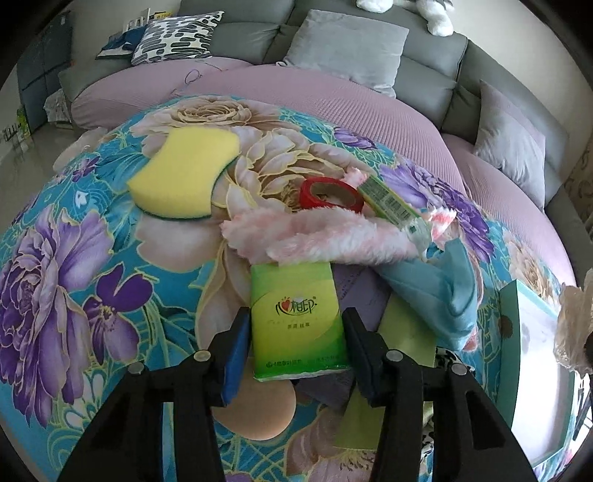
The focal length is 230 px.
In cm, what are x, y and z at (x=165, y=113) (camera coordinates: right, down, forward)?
(-19.9, -21.8, 25.8)

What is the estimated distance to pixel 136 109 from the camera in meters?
0.439

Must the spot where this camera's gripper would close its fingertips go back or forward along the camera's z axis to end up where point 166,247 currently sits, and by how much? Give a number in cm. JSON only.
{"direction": "forward", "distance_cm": 2.2}

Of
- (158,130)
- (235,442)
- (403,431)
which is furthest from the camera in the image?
(158,130)

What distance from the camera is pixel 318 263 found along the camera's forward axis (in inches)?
4.85

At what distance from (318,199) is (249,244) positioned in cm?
7.0

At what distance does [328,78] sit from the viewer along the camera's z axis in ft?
1.666

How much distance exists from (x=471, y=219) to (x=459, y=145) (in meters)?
0.536

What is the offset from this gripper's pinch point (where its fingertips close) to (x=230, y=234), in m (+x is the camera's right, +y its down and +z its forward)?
(-0.047, -0.050, 0.030)

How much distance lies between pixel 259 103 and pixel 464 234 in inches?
14.74

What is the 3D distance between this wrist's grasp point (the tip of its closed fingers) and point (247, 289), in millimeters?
41

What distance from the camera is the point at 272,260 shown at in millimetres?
127

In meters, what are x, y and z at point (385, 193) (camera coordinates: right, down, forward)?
(0.069, -0.047, 0.160)

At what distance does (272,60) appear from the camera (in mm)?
702

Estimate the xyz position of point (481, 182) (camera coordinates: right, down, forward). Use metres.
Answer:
(0.460, -0.179, 0.403)

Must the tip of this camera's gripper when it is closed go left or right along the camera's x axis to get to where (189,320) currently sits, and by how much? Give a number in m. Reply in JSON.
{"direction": "left", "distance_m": 0.068}

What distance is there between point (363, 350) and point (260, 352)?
0.046 meters

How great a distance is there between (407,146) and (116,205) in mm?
453

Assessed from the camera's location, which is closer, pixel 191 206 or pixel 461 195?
pixel 191 206

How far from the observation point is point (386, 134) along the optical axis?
0.358 meters

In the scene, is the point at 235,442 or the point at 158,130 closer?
the point at 235,442

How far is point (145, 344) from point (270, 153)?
217mm

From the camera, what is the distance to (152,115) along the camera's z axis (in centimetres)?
25.2

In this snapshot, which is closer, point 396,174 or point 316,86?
point 396,174

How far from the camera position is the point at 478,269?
5.02 inches

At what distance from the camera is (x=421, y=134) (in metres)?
0.412

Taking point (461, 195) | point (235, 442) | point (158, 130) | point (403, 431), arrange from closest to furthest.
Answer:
1. point (403, 431)
2. point (235, 442)
3. point (158, 130)
4. point (461, 195)
